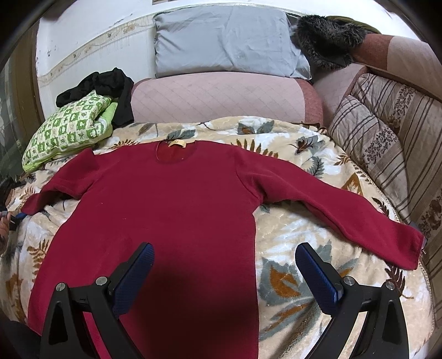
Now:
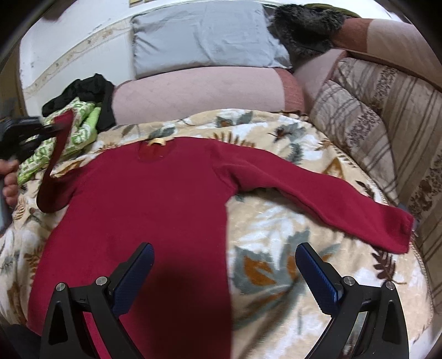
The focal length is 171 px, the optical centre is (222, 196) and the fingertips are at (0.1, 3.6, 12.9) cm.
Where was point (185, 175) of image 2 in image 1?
[209, 180]
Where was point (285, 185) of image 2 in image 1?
[310, 198]
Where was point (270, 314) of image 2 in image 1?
[294, 325]
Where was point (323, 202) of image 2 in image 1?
[344, 217]
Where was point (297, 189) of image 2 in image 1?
[320, 203]
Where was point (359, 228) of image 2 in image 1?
[375, 244]
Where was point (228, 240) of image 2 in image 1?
[255, 251]
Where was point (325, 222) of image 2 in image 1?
[346, 237]
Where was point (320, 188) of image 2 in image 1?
[341, 202]
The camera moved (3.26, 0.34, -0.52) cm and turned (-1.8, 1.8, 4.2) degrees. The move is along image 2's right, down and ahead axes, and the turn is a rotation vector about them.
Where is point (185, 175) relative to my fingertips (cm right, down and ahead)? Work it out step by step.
Same point in image 1: (209, 180)
Lens distortion: small
Corrected for the turn = (209, 180) rotated by (1.8, -1.8, -4.2) degrees = (202, 176)
Parallax in x = 202 - 185 = 17 px
Pixels from centre = 202 - 222 = -20 px
Depth = (focal length · move right - pixels from centre · move ahead) / parallax = (171 · 3.26 - (-20) · (-0.52)) / 17 = (557.46 - 10.4) / 17 = 547.06 / 17 = 32.2 cm
Right of the camera = (x - centre x) · depth / focal length = (185 - 222) · 32.2 / 171 = -7.0 cm
Down from the camera = (y - centre y) · depth / focal length = (175 - 196) · 32.2 / 171 = -4.0 cm
From the fingertips = (right, down, depth) - fingertips = (-7.0, -4.0, 32.2) - (0.1, 3.6, 12.9) = (-7.1, -7.6, 19.3) cm
If I closed now, would that point be between the fingertips? no
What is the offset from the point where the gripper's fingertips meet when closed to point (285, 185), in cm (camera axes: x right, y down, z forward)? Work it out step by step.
Same point in image 1: (310, 198)
Lens distortion: too large to triangulate
Estimated depth ≈ 23.5 cm
Right of the camera ≈ 9.1 cm
Down from the camera ≈ -1.6 cm
From the fingertips = (right, down, depth) - fingertips = (9.1, -1.6, 23.5) - (0.1, 3.6, 12.9) = (9.0, -5.2, 10.6) cm
If I closed now, would that point be between the fingertips? no
